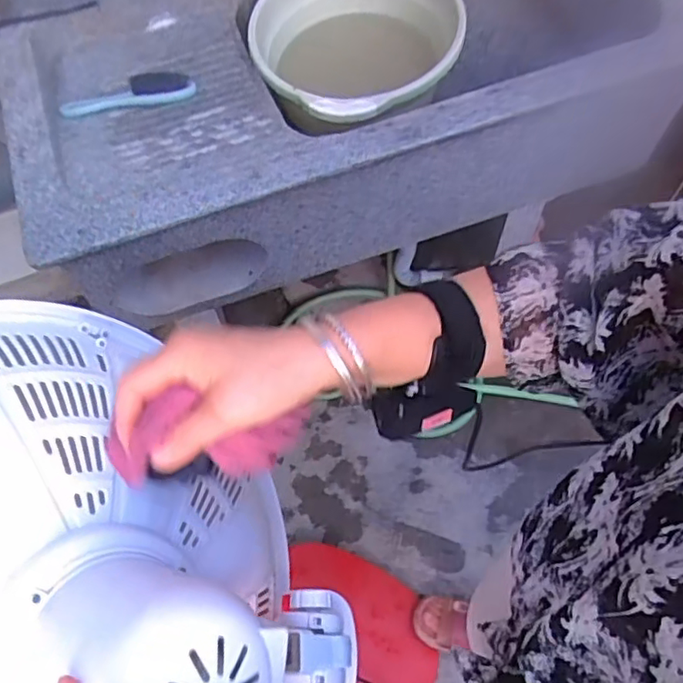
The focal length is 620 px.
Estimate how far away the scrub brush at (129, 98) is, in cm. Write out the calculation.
Edges: (60, 106), (196, 86)
Real size across the line of sight: about 18.7 cm
Size in the image = sqrt((196 - 60)^2 + (106 - 86)^2) = 137 px
Depth = focal length * real size / size in the image = 620 * 18.7 / 137 = 84.6 cm
